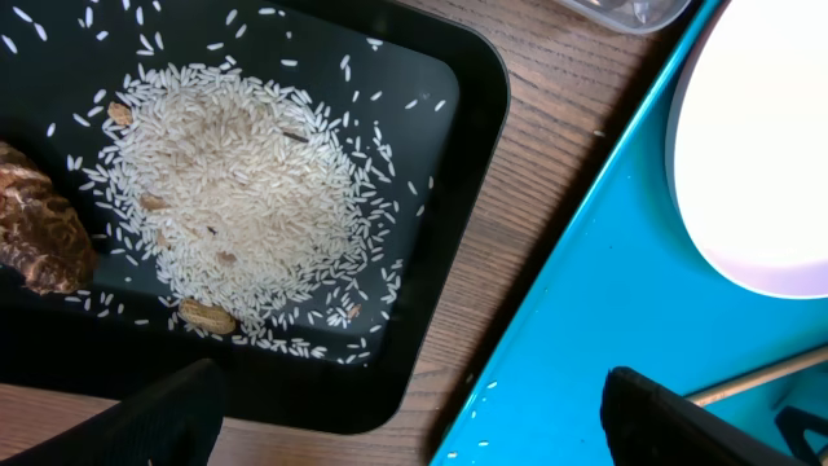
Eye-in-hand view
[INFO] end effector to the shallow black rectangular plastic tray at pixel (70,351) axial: 0.08 metres
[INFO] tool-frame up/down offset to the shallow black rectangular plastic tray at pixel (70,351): down 0.07 metres
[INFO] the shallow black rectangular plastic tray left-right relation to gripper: left
